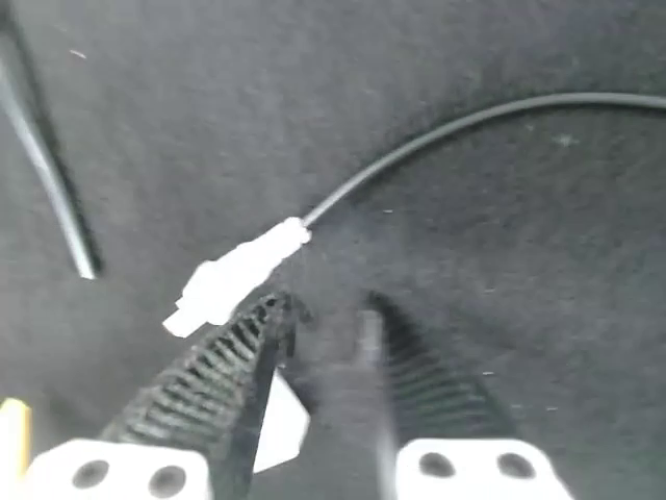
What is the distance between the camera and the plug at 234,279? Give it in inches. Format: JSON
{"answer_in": 5.8}
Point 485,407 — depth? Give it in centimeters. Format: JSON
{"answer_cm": 8.7}
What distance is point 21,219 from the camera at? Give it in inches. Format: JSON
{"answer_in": 6.5}
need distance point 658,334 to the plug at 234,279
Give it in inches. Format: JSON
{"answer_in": 4.9}
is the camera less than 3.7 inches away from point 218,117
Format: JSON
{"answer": false}
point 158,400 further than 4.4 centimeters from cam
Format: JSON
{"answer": true}
